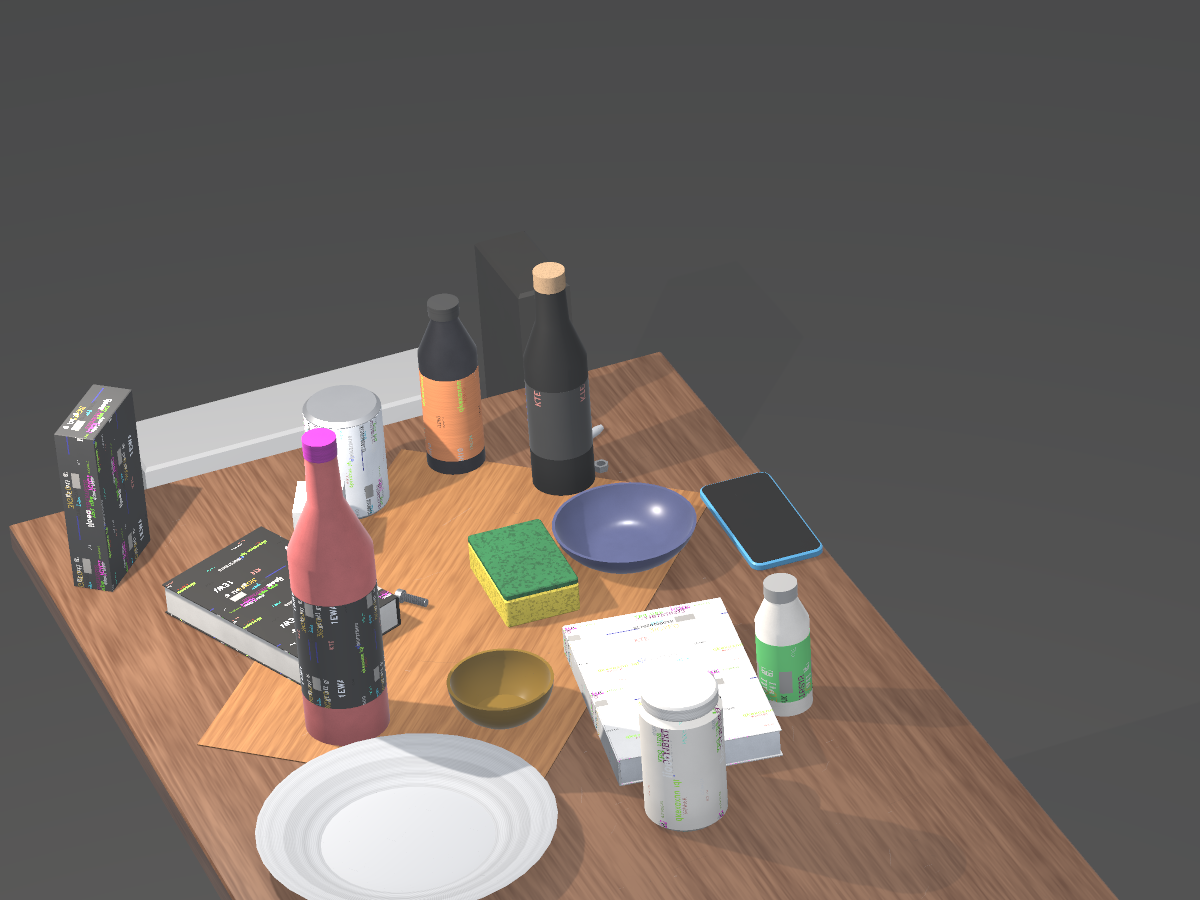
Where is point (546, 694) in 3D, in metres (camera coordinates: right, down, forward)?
(-0.047, 0.216, 4.732)

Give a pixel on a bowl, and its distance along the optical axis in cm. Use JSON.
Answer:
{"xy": [500, 687], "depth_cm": 479.4}

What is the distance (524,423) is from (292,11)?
112.93 inches

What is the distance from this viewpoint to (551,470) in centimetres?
505.5

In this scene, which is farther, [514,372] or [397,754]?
[514,372]

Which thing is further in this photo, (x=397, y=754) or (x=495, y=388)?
(x=495, y=388)

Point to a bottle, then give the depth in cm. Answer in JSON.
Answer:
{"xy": [336, 607], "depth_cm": 466.7}

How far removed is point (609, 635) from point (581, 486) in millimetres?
284

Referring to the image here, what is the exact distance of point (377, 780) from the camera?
4.688 m

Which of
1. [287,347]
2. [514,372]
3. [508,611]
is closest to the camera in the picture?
[508,611]

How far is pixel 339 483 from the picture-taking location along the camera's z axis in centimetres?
463.7

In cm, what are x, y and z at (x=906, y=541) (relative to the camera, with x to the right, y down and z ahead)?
(38.2, 11.4, 667.2)

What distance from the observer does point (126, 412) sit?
4.950 metres

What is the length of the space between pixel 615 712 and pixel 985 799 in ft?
1.115

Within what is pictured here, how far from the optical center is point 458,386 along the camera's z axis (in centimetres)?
505.8

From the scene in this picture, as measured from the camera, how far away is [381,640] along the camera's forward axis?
4.725 metres

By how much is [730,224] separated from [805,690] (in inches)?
104.87

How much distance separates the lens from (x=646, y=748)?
4580 mm

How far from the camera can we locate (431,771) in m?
4.692
